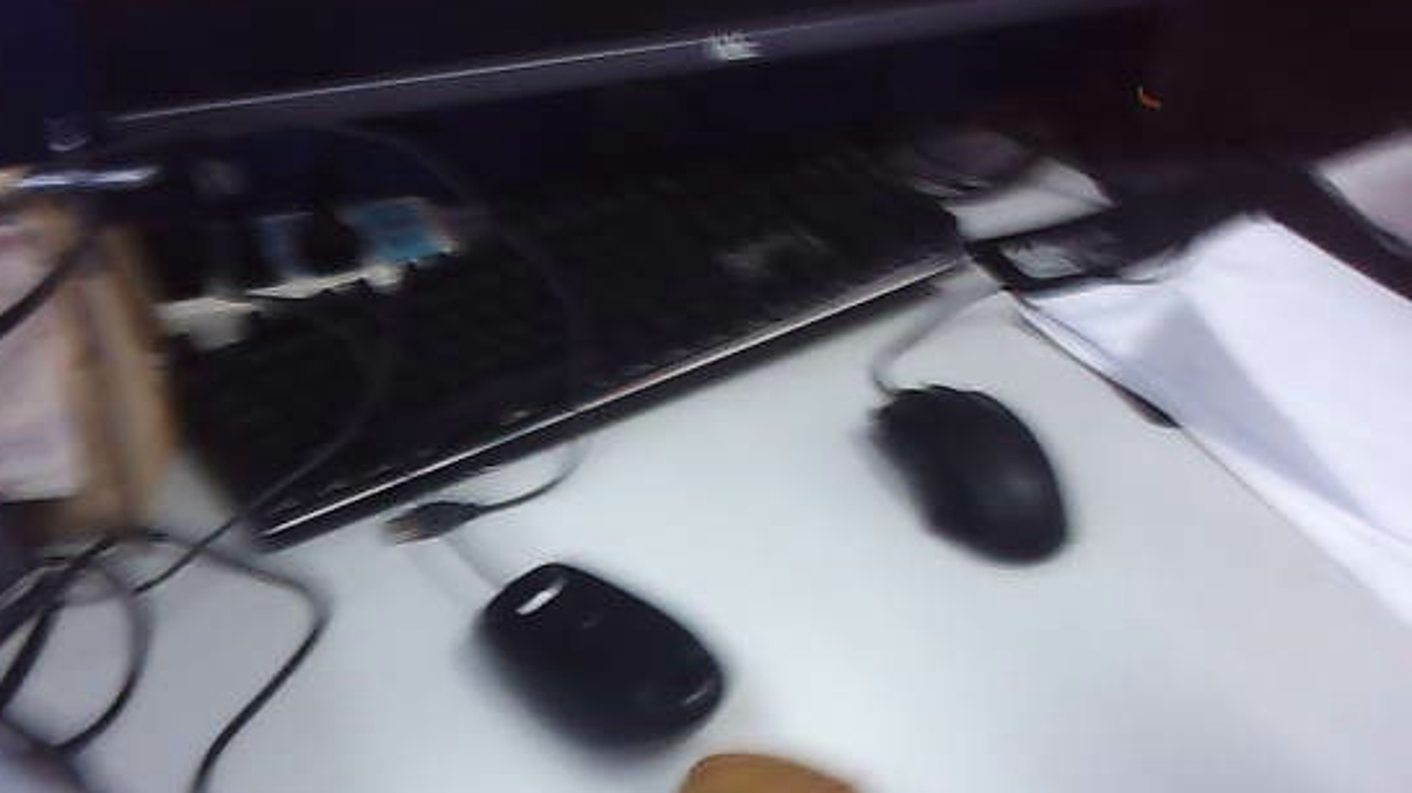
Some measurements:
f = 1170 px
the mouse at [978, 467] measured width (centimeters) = 5.8
